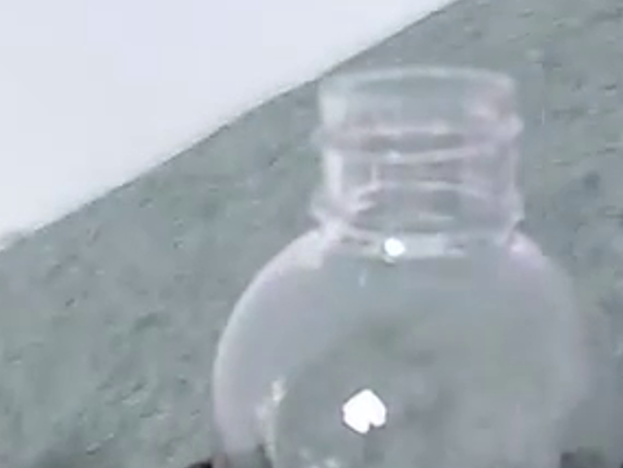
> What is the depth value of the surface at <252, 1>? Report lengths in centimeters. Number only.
37.1
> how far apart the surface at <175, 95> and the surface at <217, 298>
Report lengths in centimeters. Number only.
9.6
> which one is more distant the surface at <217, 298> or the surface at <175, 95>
surface at <175, 95>
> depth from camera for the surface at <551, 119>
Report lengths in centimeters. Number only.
31.7
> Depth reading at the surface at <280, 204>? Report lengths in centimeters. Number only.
34.4
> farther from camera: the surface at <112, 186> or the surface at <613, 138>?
surface at <112, 186>
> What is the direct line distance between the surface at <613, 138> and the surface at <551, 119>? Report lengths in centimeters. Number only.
2.3
